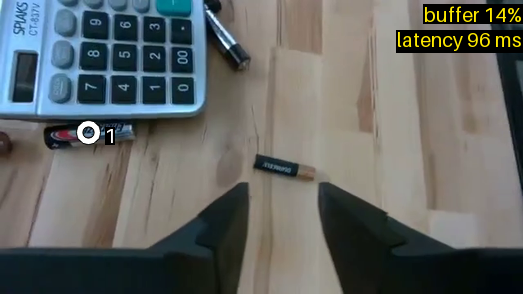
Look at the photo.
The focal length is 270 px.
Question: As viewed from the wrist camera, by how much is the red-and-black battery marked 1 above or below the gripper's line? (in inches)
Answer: up by 0.4

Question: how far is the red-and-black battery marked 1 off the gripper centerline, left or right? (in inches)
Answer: left by 4.7

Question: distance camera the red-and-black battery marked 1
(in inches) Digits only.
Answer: 6.4

